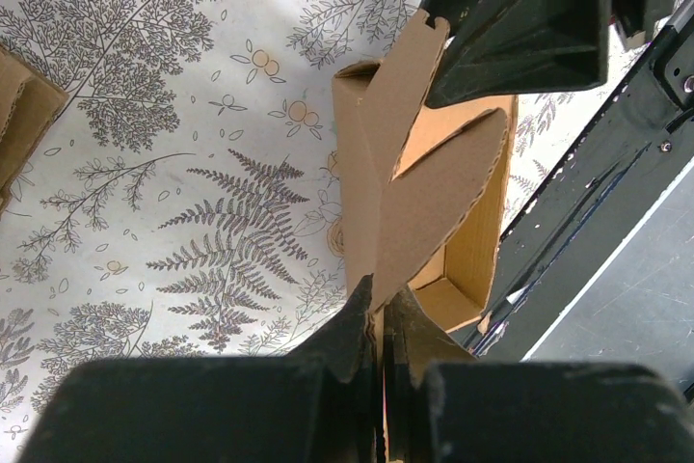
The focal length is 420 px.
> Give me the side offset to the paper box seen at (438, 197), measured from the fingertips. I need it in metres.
right 0.013
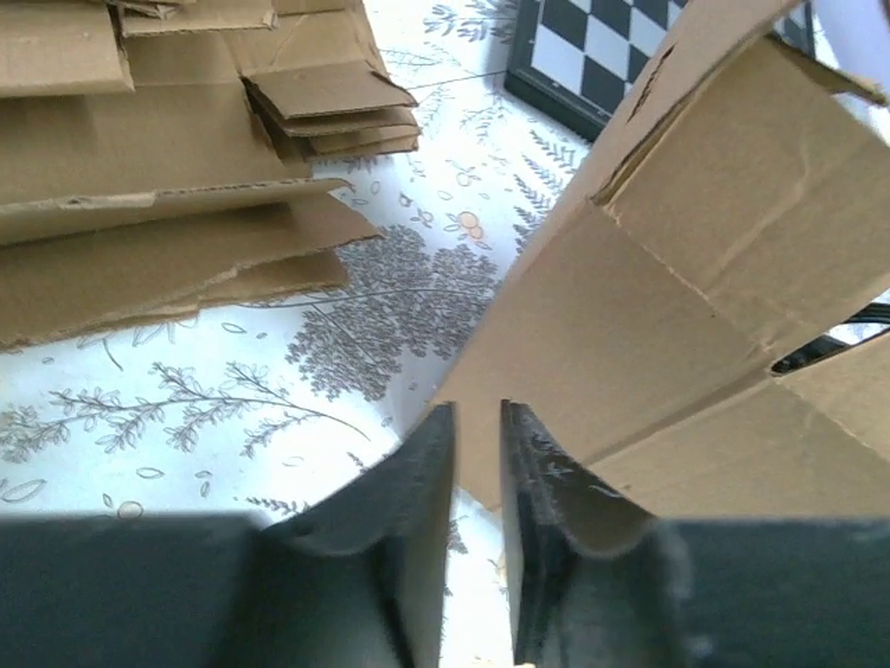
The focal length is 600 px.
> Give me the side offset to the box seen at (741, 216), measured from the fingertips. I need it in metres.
right 0.061
